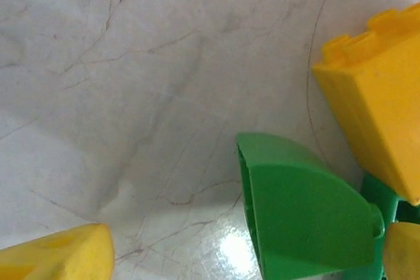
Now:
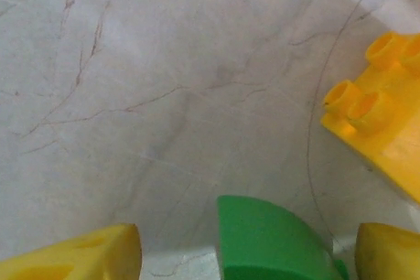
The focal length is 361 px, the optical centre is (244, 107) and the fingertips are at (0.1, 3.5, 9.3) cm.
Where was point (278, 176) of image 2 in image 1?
[281, 111]
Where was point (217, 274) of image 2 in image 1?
[228, 202]
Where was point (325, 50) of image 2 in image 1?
out of view
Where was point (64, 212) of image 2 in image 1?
[94, 144]
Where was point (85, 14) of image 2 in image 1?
out of view
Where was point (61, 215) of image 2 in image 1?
[91, 147]
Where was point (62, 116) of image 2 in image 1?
[94, 57]
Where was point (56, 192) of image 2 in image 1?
[87, 126]
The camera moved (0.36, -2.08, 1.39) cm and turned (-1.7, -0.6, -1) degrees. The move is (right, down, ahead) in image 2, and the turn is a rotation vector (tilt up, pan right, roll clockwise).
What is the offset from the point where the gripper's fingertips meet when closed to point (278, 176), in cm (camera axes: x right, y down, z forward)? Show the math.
Same point in image 1: (281, 111)
Lens distortion: small
Without the rotation = (281, 111) rotated by (1.7, 0.6, 1) degrees = (285, 101)
Parallax in y = 101 − 176 = -75 px
Pixels from centre = 101 − 107 = -6 px
Depth = (focal length × move down − pixels from centre × move ahead) / parallax = (361 × (-2.08) − (-6) × 1.39) / (-75) = (-750.88 − (-8.34)) / (-75) = -742.54 / (-75) = 9.9 cm
Right of the camera = (x − centre x) × depth / focal length = (278 − 244) × 9.9 / 361 = 0.9 cm
Down from the camera = (y − centre y) × depth / focal length = (176 − 107) × 9.9 / 361 = 1.9 cm
Offset = (right, down, depth) − fingertips = (0.9, 1.9, 9.9) − (0.1, 3.5, 9.3) = (0.8, -1.6, 0.6) cm
Between the fingers? maybe
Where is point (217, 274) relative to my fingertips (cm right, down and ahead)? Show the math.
Same point in image 1: (228, 202)
Lens distortion: small
Without the rotation = (228, 202) rotated by (1.7, 0.6, 1) degrees = (230, 190)
Parallax in y = 190 − 274 = -84 px
Pixels from centre = 190 − 107 = 83 px
Depth = (focal length × move down − pixels from centre × move ahead) / parallax = (361 × (-2.08) − 83 × 1.39) / (-84) = (-750.88 − 115.37) / (-84) = -866.25 / (-84) = 10.3 cm
Right of the camera = (x − centre x) × depth / focal length = (217 − 244) × 10.3 / 361 = -0.8 cm
Down from the camera = (y − centre y) × depth / focal length = (274 − 107) × 10.3 / 361 = 4.8 cm
Offset = (right, down, depth) − fingertips = (-0.8, 4.8, 10.3) − (0.1, 3.5, 9.3) = (-0.9, 1.3, 1.0) cm
Between the fingers? maybe
